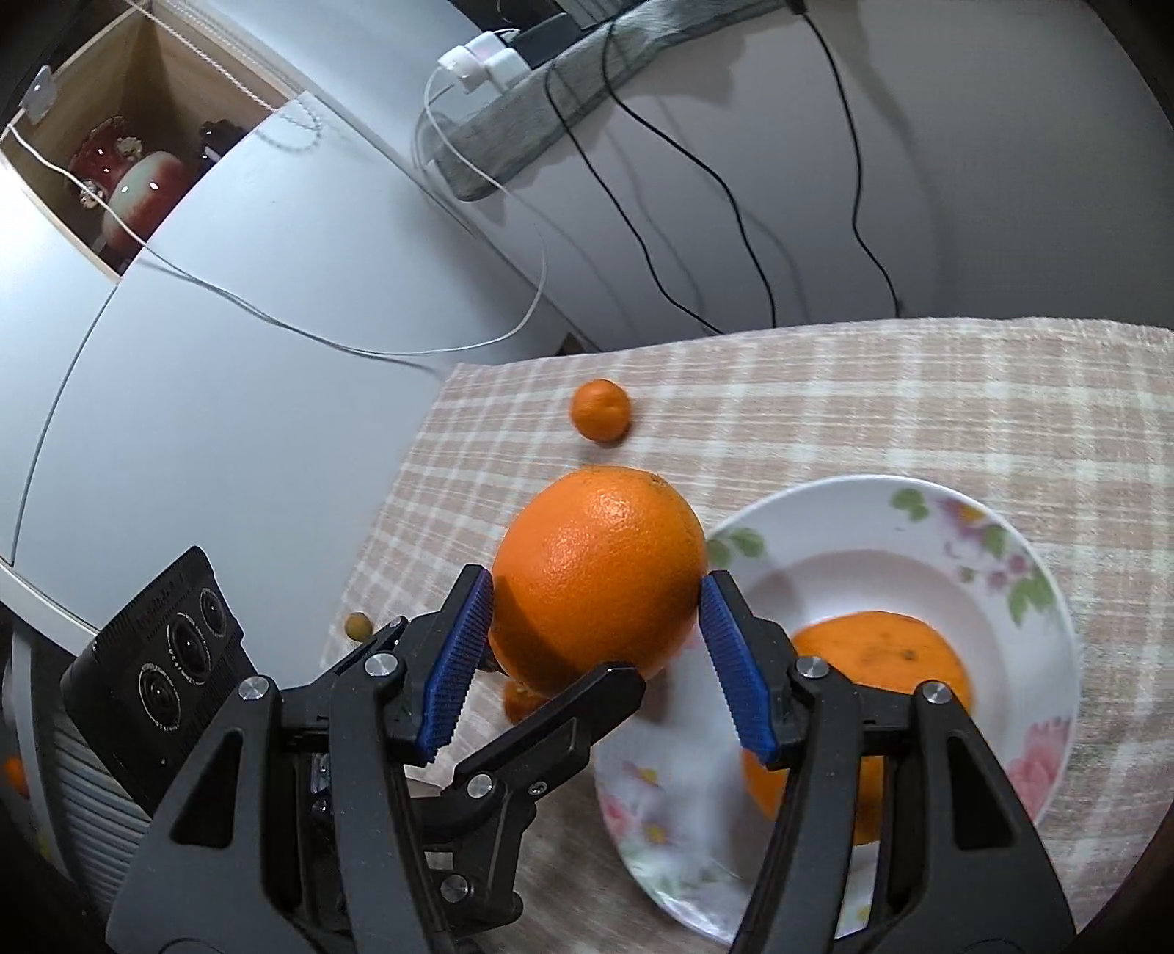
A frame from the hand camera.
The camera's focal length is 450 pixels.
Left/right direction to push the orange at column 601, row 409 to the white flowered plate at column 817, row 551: right.
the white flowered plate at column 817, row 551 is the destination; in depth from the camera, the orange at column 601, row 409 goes closer
